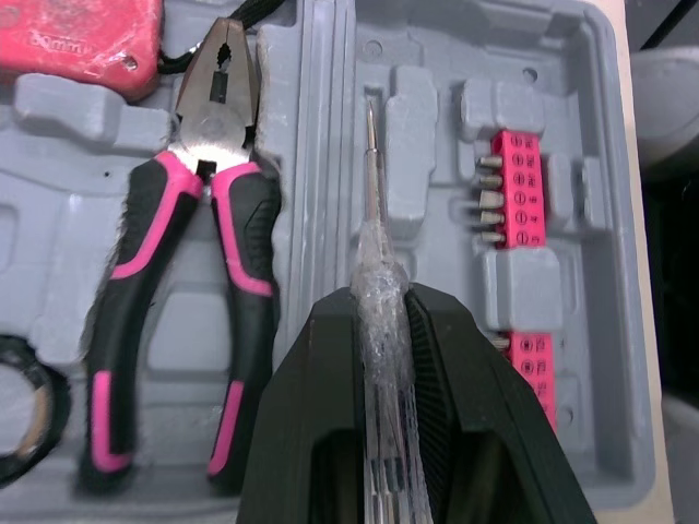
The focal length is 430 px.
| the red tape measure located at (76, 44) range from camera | 6 inches |
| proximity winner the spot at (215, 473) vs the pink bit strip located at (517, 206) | the spot at (215, 473) |
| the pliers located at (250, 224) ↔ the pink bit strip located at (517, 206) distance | 4 inches |
